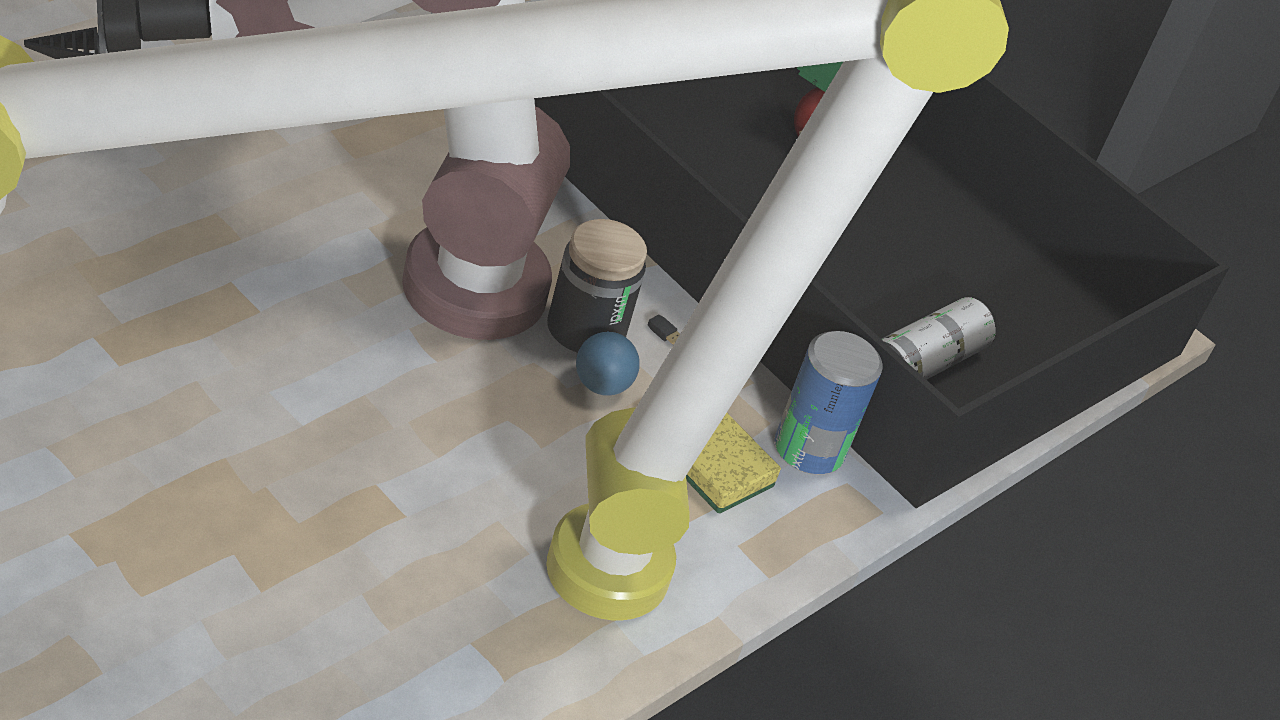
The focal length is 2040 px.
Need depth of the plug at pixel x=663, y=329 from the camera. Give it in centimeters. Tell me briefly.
Maybe 189 cm.
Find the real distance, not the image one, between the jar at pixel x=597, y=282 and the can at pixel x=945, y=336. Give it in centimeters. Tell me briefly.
It comes to 34 cm.
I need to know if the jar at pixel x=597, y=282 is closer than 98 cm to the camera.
no
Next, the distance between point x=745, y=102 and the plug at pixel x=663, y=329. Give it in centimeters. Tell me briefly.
Best guess: 39 cm.
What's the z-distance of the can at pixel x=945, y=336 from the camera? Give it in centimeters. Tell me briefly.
I'd estimate 190 cm.
